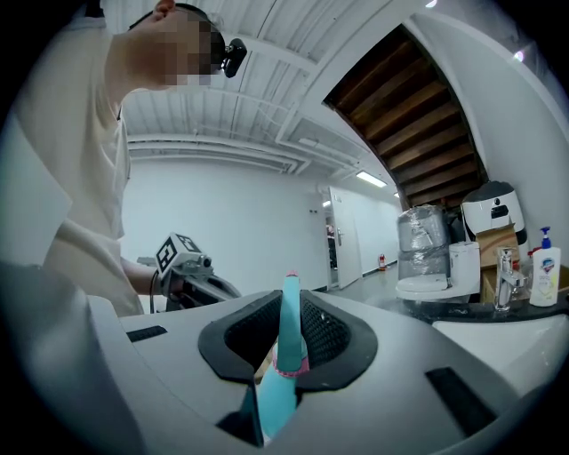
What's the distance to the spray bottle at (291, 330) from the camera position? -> 7.1 centimetres.
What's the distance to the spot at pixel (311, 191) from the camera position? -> 254.3 centimetres.
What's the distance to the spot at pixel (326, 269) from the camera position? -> 236.8 centimetres.
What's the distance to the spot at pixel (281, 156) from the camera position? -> 202.1 centimetres.
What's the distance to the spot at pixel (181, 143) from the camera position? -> 136.9 centimetres.
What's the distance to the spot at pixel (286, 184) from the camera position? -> 233.2 centimetres.
